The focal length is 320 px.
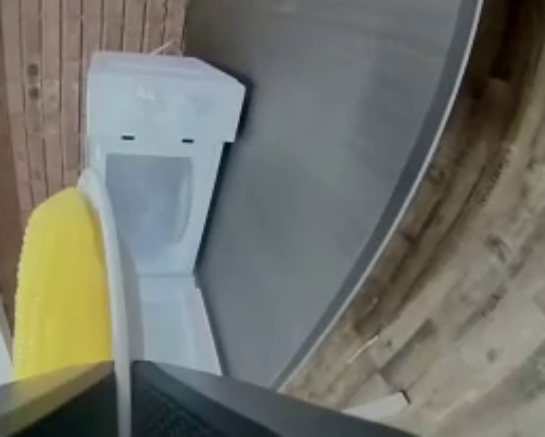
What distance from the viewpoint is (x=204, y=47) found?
668 millimetres

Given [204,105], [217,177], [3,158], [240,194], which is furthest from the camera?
[3,158]

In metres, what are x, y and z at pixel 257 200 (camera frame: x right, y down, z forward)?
(-0.021, -0.027, 0.488)

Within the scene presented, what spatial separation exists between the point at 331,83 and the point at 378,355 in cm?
113.5

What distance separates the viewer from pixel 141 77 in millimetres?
393

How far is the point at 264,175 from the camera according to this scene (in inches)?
18.54

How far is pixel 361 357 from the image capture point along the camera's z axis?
129.0 centimetres

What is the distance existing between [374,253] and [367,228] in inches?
1.05

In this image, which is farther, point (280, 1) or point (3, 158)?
point (3, 158)

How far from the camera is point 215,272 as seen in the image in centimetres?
61.8

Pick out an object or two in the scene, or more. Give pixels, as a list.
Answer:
- corn (60, 289)
- plate (117, 289)

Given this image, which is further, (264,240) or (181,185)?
(181,185)

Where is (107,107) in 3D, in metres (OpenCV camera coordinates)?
(-0.222, -0.162, 0.394)

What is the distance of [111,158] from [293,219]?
0.324 meters

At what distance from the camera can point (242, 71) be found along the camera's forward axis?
0.519 metres

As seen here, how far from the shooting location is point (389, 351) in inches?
46.68

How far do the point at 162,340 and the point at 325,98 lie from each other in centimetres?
49.5

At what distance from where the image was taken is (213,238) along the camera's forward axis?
63.1 centimetres
